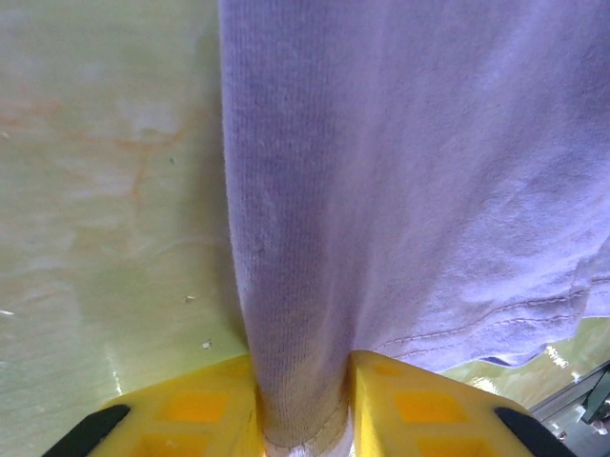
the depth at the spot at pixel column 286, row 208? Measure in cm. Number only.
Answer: 6.4
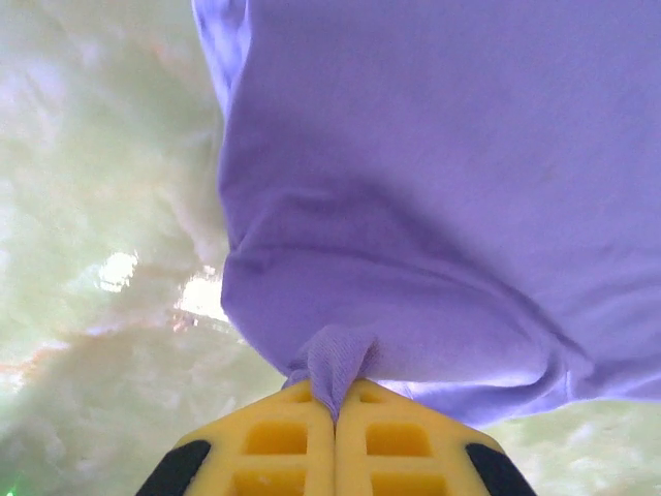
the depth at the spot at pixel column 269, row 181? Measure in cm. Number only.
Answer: 16.2
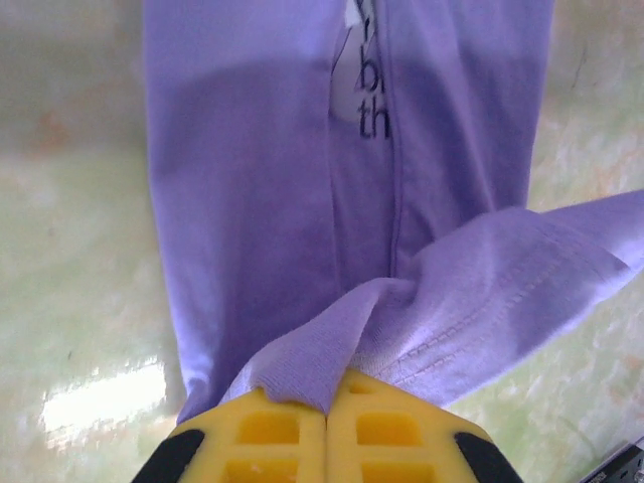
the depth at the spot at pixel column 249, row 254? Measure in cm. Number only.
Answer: 16.9
